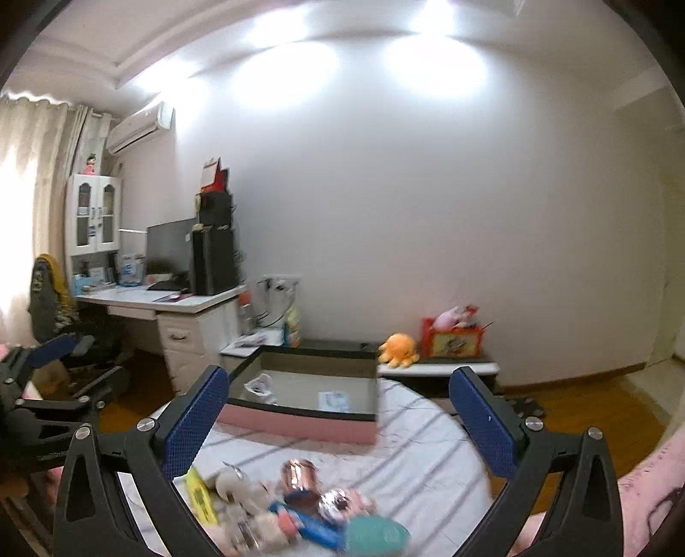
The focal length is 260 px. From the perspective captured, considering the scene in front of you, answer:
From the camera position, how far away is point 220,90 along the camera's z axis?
4.644 feet

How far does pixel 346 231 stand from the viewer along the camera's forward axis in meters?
1.475

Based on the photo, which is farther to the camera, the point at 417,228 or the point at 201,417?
the point at 417,228

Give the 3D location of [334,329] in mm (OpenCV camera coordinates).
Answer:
(-15, 218, 1595)

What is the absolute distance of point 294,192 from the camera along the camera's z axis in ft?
4.854

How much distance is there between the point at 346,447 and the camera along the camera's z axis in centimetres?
35.0

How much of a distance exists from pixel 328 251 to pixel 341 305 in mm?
325

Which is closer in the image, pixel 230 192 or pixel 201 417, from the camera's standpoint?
pixel 201 417

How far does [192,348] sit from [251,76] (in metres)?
1.868

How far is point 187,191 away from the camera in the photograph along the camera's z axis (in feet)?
5.244

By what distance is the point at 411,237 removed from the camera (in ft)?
4.662

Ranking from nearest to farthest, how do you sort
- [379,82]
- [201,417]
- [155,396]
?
[201,417] < [379,82] < [155,396]

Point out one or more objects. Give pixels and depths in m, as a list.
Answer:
- low cabinet [437,369]: 1.188 m
- red crate [452,341]: 1.276 m
- flat packet [336,401]: 0.421 m
- orange plush [398,349]: 1.248 m
- copper-coloured cylinder [300,474]: 0.259 m
- pink box [300,422]: 0.361 m

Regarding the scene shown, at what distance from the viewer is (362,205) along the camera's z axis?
143.2 cm

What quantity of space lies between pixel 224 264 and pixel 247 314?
0.337 m

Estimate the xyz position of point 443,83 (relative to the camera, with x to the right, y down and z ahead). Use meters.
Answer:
(0.682, -1.343, 1.183)

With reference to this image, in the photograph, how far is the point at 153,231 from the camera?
1525mm

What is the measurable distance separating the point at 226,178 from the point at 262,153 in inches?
11.22
